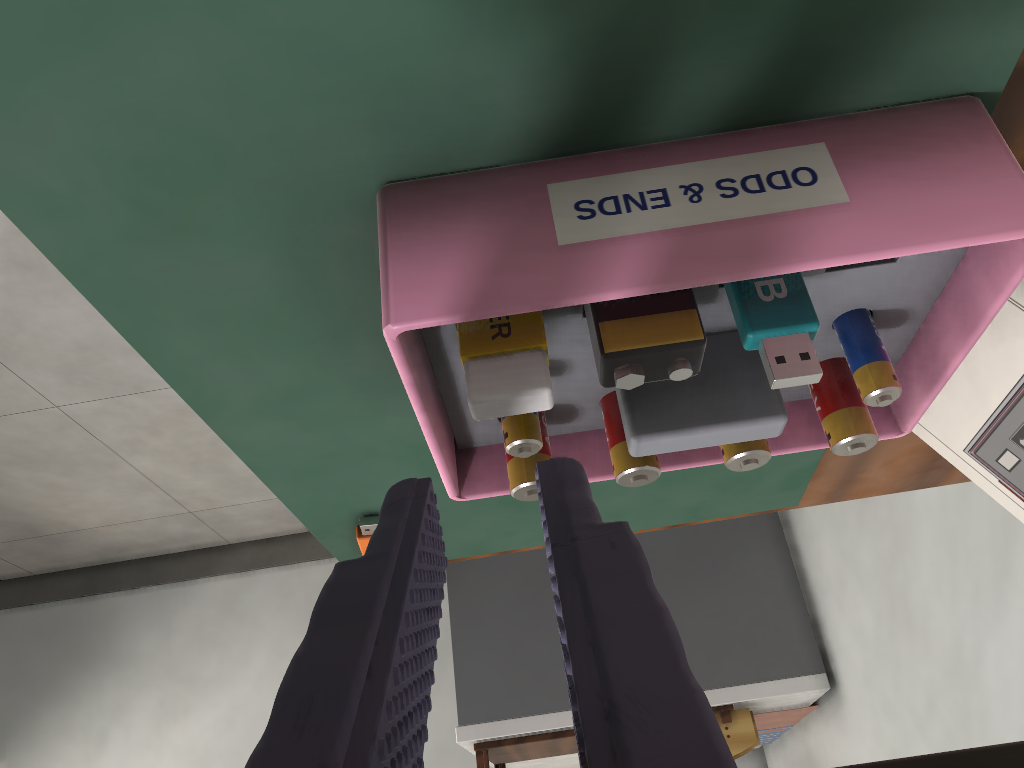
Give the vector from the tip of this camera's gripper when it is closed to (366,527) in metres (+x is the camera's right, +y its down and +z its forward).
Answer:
(-0.065, 0.037, 0.190)

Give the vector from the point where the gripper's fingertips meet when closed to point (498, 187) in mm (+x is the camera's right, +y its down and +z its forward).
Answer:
(2, -82, 2)

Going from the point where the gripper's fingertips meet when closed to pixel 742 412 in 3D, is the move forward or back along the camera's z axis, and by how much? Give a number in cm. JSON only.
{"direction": "forward", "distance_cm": 2.0}

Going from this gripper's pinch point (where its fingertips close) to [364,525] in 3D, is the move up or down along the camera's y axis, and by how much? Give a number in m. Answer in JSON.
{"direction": "down", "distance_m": 0.036}

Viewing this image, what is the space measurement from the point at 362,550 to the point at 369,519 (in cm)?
3.0

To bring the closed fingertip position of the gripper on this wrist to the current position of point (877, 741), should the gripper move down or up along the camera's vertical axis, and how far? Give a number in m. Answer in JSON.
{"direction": "down", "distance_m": 0.466}

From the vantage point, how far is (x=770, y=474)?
1.363ft

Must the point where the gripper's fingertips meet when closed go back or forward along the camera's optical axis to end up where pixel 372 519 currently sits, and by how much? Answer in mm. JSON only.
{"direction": "forward", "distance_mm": 190}

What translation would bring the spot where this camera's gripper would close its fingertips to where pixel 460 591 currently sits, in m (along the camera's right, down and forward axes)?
(-0.085, 0.331, 1.233)

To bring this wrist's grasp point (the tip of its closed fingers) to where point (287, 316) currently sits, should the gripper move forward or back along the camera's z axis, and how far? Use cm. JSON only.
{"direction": "forward", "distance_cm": 5.1}

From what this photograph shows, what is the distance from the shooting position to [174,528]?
7.491 feet

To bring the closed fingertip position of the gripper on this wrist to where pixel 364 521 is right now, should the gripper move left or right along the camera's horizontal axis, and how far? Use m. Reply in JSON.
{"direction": "left", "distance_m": 0.066}

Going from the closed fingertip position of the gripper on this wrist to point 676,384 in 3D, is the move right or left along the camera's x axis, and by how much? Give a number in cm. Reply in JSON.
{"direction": "right", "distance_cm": 5.2}

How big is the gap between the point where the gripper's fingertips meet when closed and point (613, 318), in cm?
5.8

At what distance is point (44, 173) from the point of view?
0.197 meters

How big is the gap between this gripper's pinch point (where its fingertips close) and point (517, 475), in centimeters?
4.9

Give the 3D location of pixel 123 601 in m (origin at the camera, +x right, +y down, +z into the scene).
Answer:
(-1.129, 0.632, 2.386)

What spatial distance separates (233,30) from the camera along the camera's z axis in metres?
0.171
